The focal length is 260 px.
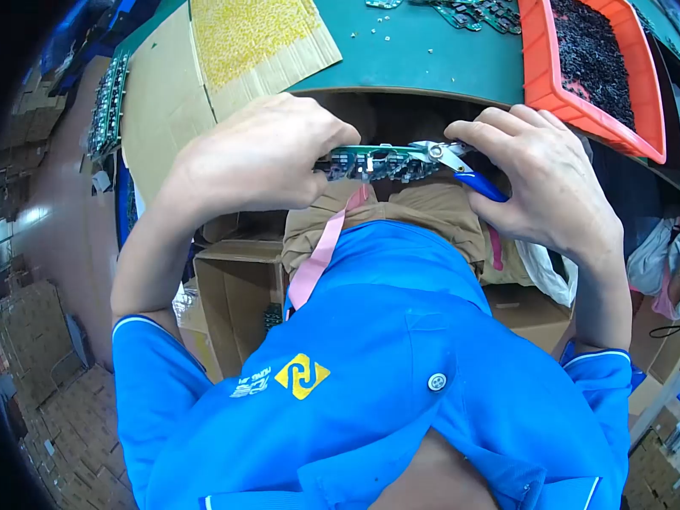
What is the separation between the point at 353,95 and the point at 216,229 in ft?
2.002

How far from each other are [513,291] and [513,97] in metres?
0.803

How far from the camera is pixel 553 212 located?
122 mm

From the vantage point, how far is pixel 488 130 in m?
0.141

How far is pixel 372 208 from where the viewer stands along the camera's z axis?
424 mm

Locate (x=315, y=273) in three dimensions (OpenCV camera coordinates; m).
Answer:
(-0.032, 0.023, 0.336)

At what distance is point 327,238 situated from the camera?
1.244ft

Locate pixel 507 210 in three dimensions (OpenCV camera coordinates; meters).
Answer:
(0.117, -0.034, 0.156)

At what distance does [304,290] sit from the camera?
0.326m

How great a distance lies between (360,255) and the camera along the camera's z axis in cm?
33.4

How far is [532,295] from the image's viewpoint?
761 mm

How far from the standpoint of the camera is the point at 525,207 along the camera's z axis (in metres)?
0.139

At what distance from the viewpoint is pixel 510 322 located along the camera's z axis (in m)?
0.703

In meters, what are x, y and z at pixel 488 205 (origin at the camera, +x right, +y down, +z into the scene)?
(0.110, -0.040, 0.172)
